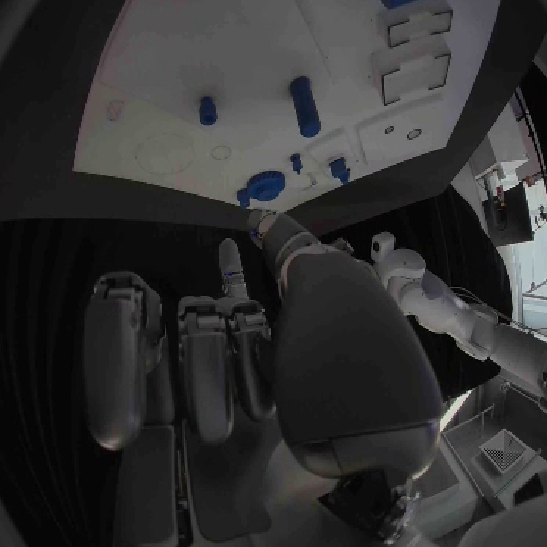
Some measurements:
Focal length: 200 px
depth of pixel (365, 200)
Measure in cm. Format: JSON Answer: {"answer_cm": 51}
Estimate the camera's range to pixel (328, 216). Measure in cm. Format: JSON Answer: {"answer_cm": 57}
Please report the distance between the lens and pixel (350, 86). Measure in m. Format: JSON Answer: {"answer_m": 0.15}
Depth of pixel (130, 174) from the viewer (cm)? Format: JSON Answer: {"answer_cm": 18}
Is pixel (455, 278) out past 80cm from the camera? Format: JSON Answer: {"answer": true}
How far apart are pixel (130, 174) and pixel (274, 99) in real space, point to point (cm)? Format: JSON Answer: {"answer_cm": 17}
